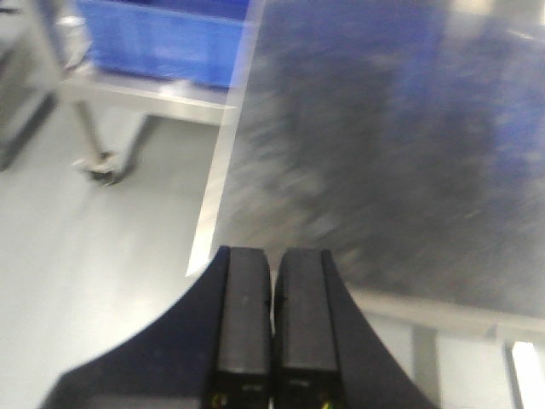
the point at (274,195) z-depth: 31.0 cm
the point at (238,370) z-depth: 7.7 cm
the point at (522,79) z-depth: 41.2 cm
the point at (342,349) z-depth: 7.9 cm
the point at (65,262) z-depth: 111.9 cm
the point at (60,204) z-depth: 122.2 cm
